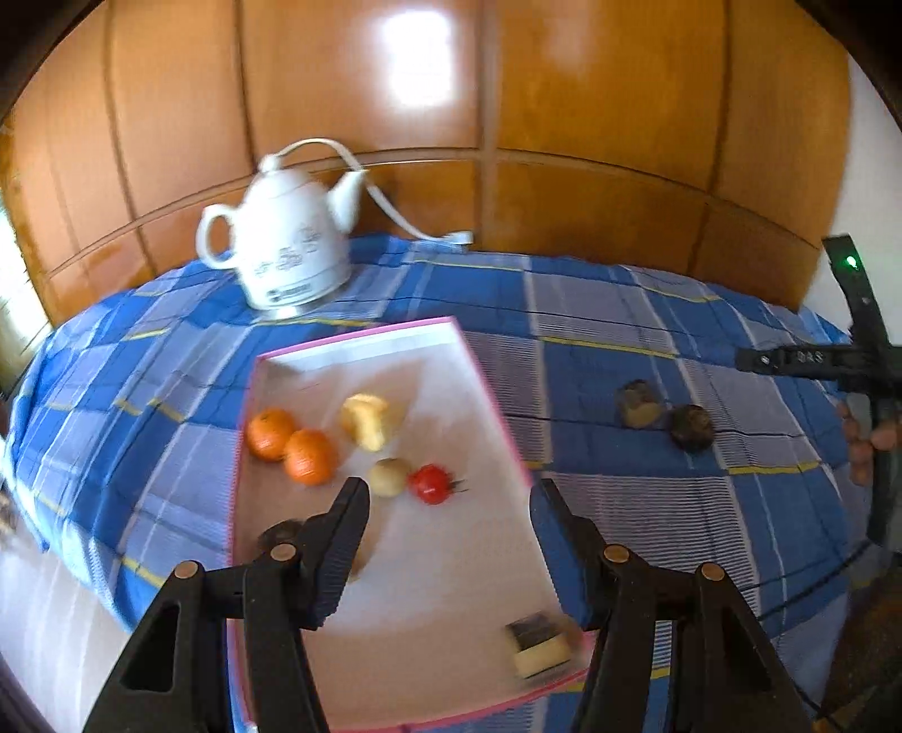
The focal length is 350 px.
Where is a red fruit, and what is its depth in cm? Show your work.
Location: (433, 484)
Opposite edges: (416, 471), (448, 497)
Size in the image = sqrt((448 - 416)^2 + (497 - 471)^2) = 41 px
Actual size ≈ 2.6 cm
Distance from the camera = focal length * actual size / size in the image = 350 * 2.6 / 41 = 22.2 cm
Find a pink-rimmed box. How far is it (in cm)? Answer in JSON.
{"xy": [411, 650], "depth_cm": 15.5}
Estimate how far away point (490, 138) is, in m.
0.402
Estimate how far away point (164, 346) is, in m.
0.344
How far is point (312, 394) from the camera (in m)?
0.292
